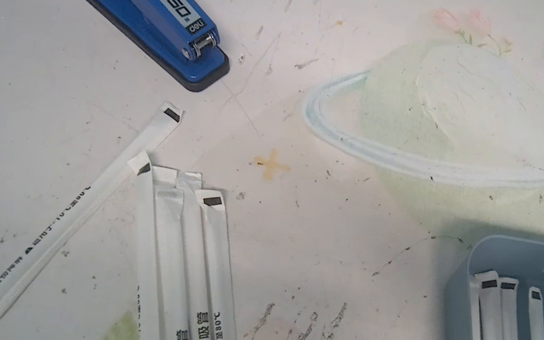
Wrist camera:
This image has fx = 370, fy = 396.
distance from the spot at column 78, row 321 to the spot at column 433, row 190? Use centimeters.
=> 23.1 cm
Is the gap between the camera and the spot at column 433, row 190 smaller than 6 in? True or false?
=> False
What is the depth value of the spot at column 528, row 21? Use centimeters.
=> 36.4 cm
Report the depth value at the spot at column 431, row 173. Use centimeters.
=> 26.7 cm
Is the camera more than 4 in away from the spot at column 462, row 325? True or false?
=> True
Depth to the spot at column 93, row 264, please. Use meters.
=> 0.225 m
